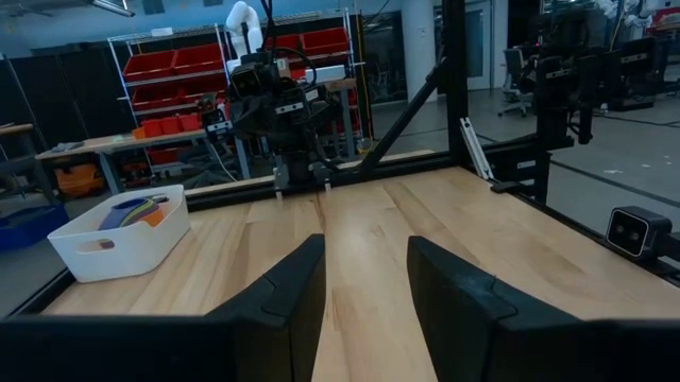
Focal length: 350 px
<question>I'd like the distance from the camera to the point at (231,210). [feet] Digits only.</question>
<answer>2.4</answer>
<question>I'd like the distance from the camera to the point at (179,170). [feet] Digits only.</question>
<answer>13.0</answer>
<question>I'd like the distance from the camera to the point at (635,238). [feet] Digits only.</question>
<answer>1.2</answer>
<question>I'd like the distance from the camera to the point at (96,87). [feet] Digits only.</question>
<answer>12.4</answer>
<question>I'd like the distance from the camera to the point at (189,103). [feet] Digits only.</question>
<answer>12.5</answer>
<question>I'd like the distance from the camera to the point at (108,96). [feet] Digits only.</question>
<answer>12.5</answer>
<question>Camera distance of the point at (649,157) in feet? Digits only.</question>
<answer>9.9</answer>
